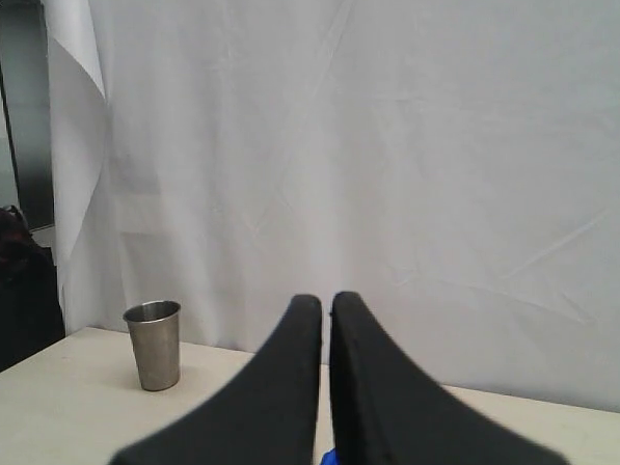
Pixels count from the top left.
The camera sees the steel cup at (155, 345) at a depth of 33 inches.
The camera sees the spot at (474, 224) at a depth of 30 inches.
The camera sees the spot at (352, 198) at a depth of 32 inches.
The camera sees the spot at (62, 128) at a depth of 37 inches.
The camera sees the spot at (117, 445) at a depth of 27 inches.
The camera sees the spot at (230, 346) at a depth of 39 inches.
